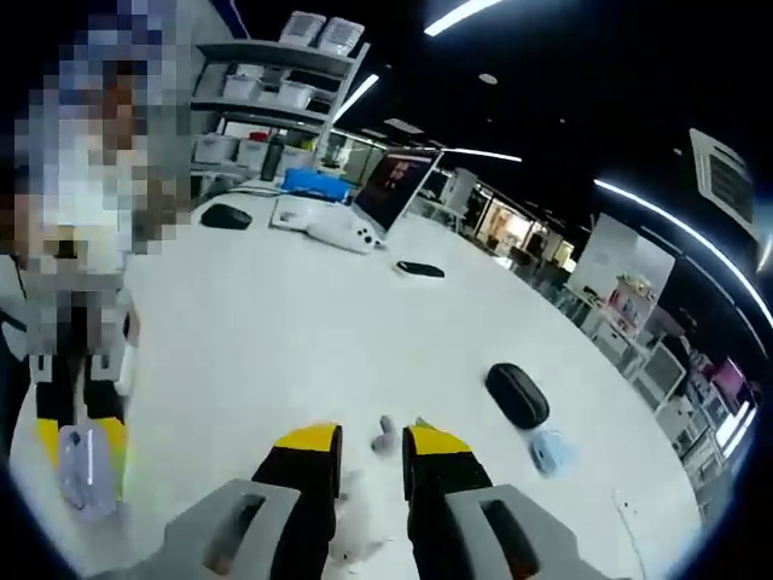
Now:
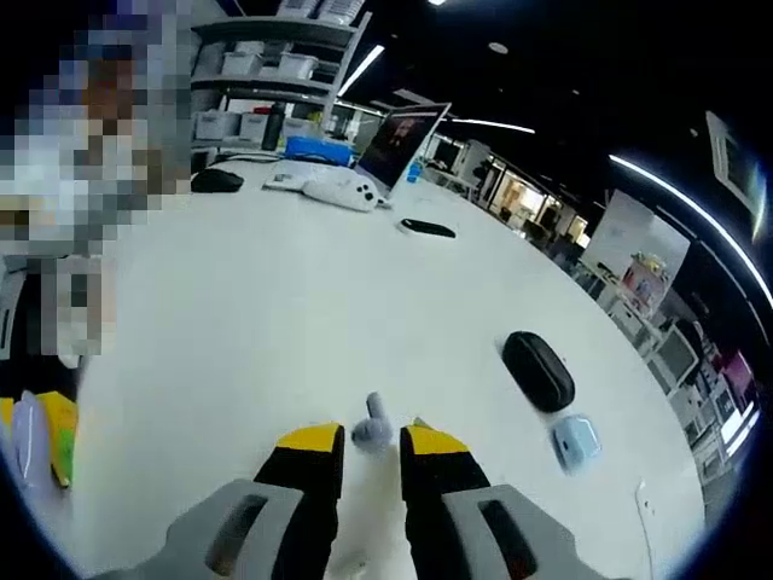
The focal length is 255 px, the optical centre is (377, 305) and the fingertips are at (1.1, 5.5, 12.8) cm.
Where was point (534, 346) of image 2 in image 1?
[513, 375]
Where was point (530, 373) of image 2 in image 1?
[509, 398]
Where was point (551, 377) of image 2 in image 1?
[527, 400]
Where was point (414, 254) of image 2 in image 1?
[407, 293]
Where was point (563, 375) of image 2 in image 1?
[538, 397]
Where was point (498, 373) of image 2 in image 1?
[481, 399]
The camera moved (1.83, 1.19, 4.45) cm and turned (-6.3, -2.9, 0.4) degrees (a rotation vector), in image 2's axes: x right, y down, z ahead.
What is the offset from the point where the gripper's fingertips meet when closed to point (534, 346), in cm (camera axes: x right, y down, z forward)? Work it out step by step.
Match in image 1: (513, 375)
Lens distortion: too large to triangulate
Depth by eye ≈ 20.2 cm
Right of the camera ≈ 14.5 cm
Down from the camera ≈ 3.8 cm
Offset = (right, down, depth) - fingertips = (14.5, 3.8, 20.2) - (1.1, 5.5, 12.8) = (13.4, -1.7, 7.4) cm
Between the fingers? no
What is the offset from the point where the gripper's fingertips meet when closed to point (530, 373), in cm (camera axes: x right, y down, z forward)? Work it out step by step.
Match in image 1: (509, 398)
Lens distortion: too large to triangulate
Depth by eye ≈ 18.8 cm
Right of the camera ≈ 13.4 cm
Down from the camera ≈ 6.0 cm
Offset = (right, down, depth) - fingertips = (13.4, 6.0, 18.8) - (1.1, 5.5, 12.8) = (12.3, 0.5, 6.0) cm
Between the fingers? no
